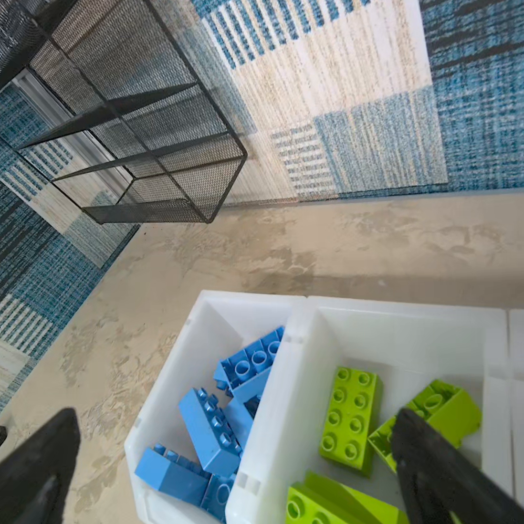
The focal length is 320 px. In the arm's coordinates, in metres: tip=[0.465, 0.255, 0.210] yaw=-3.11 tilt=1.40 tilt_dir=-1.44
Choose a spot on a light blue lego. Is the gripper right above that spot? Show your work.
Light blue lego: pixel (221, 485)
Spot straight below the gripper: below the picture
Gap right in the picture ≈ -0.115 m
Gap up in the picture ≈ 0.050 m
Picture right, in the arm's axes = (cos(yaw), sin(yaw)) = (cos(-3.11), sin(-3.11)) = (-1.000, -0.032)
Picture up, in the arm's axes = (-sin(yaw), cos(yaw)) = (0.032, -1.000)
Move = gap right * picture right + gap up * picture up = -0.115 * (-1.000, -0.032) + 0.050 * (0.032, -1.000) = (0.117, -0.046) m
Goal = tip + move = (0.465, 0.255) + (0.117, -0.046) = (0.582, 0.209) m
Distance to move = sqrt(0.117^2 + (-0.046)^2) = 0.126 m
Lined up (within 0.02 m)? 0.126 >= 0.02, so no
